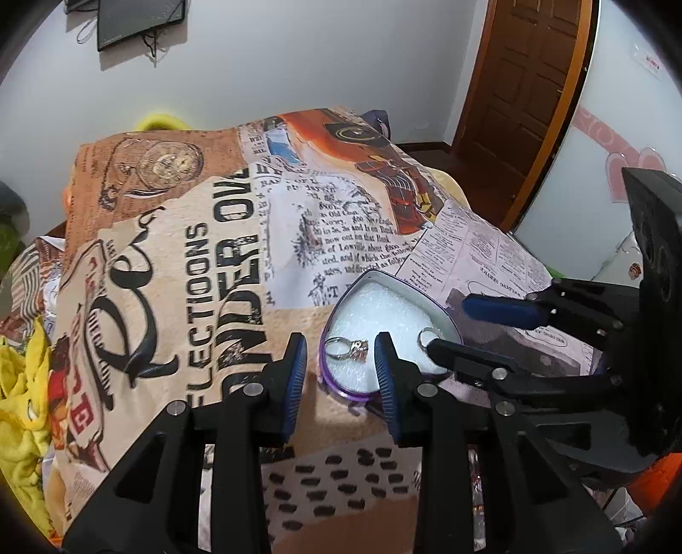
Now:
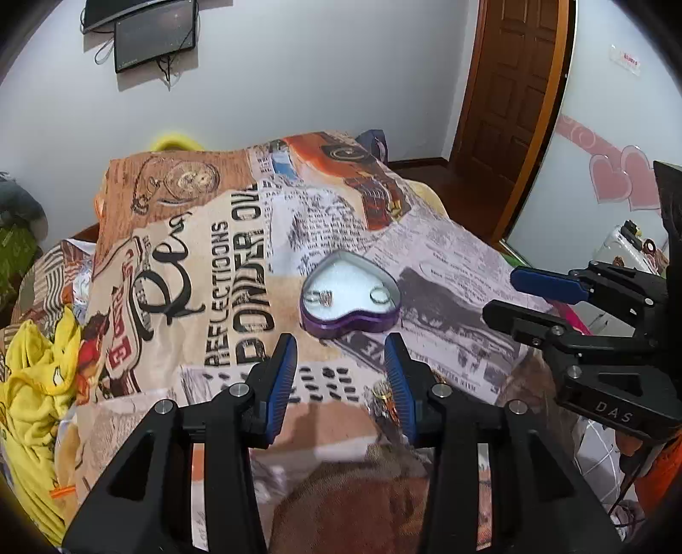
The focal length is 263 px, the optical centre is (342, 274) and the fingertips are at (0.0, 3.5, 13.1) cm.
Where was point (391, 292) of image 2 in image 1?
[447, 335]
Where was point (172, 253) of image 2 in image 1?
[132, 273]
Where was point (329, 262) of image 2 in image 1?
[357, 287]
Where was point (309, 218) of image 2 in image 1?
[322, 218]
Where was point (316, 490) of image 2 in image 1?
out of view
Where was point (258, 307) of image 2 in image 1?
[256, 368]
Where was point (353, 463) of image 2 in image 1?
out of view
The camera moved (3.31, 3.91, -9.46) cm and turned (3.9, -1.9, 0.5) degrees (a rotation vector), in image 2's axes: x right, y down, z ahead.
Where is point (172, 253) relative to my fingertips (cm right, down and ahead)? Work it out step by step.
Same point in image 1: (132, 273)
Lens distortion: too large to triangulate
Depth by eye ≈ 27.6 cm
Right of the camera ≈ -21.1 cm
Down from the camera ≈ -2.7 cm
From the fingertips = (right, down, depth) - fingertips = (-21.1, -2.7, 27.6) - (0.0, 3.5, 13.1) = (-21.1, -6.2, 14.5) cm
Between the fingers? no
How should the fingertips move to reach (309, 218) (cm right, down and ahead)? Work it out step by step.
Same point in image 1: (322, 218)
Lens distortion: small
Corrected for the turn = (322, 218) rotated by (-3.9, 1.9, -0.5) degrees = (331, 237)
Disparity in x = 331 - 309 = 22 px
Pixels from centre = 331 - 342 = -11 px
Depth = (focal length · move right - pixels from centre · move ahead) / disparity = (263 · 3.31 - (-11) · (-9.46)) / 22 = (870.53 - 104.06) / 22 = 766.47 / 22 = 34.8 cm
Right of the camera ≈ -4.4 cm
Down from the camera ≈ -7.6 cm
From the fingertips = (right, down, depth) - fingertips = (-4.4, -7.6, 34.8) - (0.0, 3.5, 13.1) = (-4.4, -11.1, 21.7) cm
Between the fingers? no
